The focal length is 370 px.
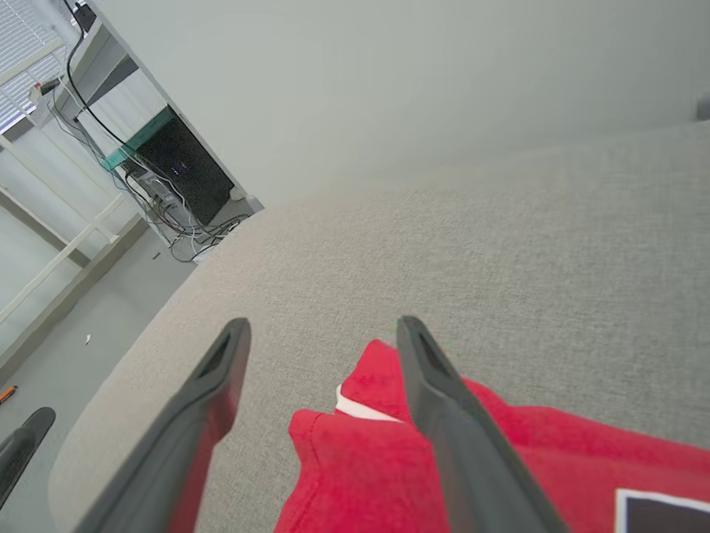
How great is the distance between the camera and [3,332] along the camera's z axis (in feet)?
6.451

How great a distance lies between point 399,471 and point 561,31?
0.537 metres

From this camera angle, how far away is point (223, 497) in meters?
0.225

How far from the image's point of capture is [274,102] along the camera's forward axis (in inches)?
28.12

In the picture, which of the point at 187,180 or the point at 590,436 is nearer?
the point at 590,436

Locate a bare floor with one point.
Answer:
(66,326)

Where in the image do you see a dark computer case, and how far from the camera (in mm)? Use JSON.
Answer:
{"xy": [182, 166], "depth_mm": 1300}

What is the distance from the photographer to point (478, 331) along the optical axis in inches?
8.67

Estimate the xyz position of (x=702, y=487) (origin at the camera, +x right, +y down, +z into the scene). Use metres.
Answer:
(0.111, 0.071, 0.121)

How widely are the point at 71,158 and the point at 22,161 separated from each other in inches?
9.88

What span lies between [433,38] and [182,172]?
1082mm

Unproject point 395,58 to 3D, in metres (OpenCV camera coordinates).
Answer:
(0.062, -0.320, 0.565)

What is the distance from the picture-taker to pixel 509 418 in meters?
0.169

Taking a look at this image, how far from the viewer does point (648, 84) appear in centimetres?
46.8

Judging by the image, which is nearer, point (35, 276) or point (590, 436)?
point (590, 436)

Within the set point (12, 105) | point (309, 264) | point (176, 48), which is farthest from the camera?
point (12, 105)

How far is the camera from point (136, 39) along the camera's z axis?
72.4cm

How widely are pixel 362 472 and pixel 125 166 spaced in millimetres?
1487

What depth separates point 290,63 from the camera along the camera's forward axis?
635mm
